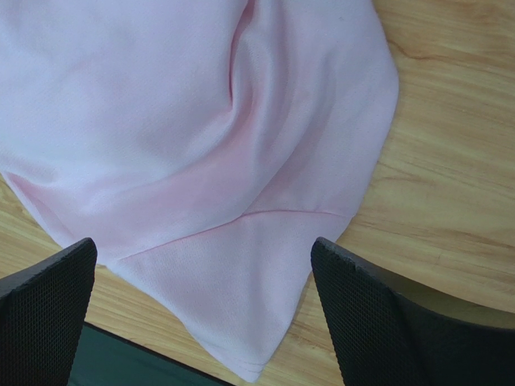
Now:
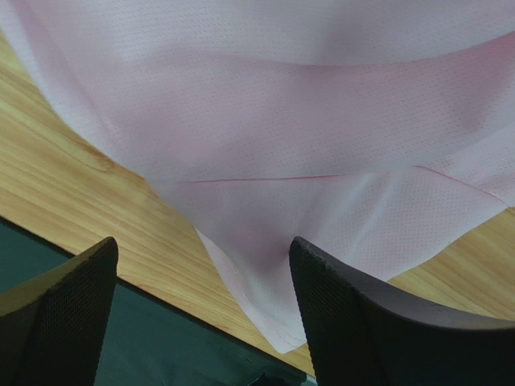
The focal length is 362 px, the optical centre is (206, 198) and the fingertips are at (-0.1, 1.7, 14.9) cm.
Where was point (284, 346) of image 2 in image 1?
[246, 373]
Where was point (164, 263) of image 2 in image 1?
[152, 323]
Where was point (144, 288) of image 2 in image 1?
[148, 347]
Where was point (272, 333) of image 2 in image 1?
[231, 363]
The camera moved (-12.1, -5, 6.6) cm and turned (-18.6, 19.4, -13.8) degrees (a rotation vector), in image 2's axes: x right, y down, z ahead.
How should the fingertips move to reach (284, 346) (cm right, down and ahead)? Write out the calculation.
Match in image 1: (246, 373)
Lens distortion: small
With the camera's turn undone = (246, 373) rotated by (18.6, -19.4, 13.8) degrees = (97, 237)
Parallax in x = 97 - 284 = -187 px
Pixels from centre = 97 - 206 = -109 px
Depth = (focal length × move right - pixels from centre × move ahead) / parallax = (362 × (-12.1) - (-109) × 6.6) / (-187) = (-4380.2 - (-719.4)) / (-187) = -3660.8 / (-187) = 19.6 cm
Right of the camera = (x - centre x) × depth / focal length = (284 - 206) × 19.6 / 362 = 4.2 cm
Down from the camera = (y - centre y) × depth / focal length = (346 - 198) × 19.6 / 362 = 8.0 cm
From the fingertips = (right, down, depth) - fingertips = (4.2, 8.0, 19.6) - (-0.1, 1.7, 14.9) = (4.3, 6.3, 4.7) cm
Is that point where the fingertips would close? no
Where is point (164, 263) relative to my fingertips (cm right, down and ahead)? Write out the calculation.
Match in image 1: (152, 323)
Lens distortion: small
With the camera's turn undone = (152, 323) rotated by (18.6, -19.4, 13.8) degrees = (4, 175)
Parallax in x = 4 - 164 = -160 px
Pixels from centre = 4 - 206 = -202 px
Depth = (focal length × move right - pixels from centre × move ahead) / parallax = (362 × (-12.1) - (-202) × 6.6) / (-160) = (-4380.2 - (-1333.2)) / (-160) = -3047 / (-160) = 19.0 cm
Right of the camera = (x - centre x) × depth / focal length = (164 - 206) × 19.0 / 362 = -2.2 cm
Down from the camera = (y - centre y) × depth / focal length = (263 - 198) × 19.0 / 362 = 3.4 cm
From the fingertips = (right, down, depth) - fingertips = (-2.2, 3.4, 19.0) - (-0.1, 1.7, 14.9) = (-2.1, 1.7, 4.1) cm
Is that point where the fingertips would close? no
